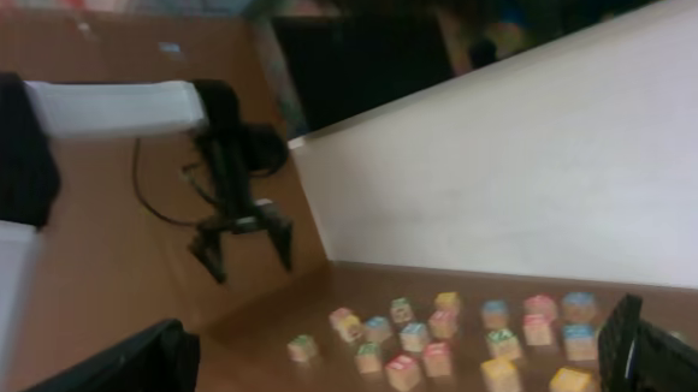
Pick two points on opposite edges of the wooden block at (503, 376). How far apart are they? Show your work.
Real size: about 3.8 cm
Endpoints: (485, 383), (517, 372)
Size in the image = sqrt((517 - 485)^2 + (383 - 372)^2) = 34 px
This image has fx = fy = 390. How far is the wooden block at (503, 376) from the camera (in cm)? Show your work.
Depth = focal length * real size / size in the image = 390 * 3.8 / 34 = 43.6 cm
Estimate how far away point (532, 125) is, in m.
0.639
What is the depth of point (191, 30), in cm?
102.8
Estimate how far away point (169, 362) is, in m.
0.084
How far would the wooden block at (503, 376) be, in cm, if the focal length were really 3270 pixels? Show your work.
Depth = focal length * real size / size in the image = 3270 * 3.8 / 34 = 365.5 cm
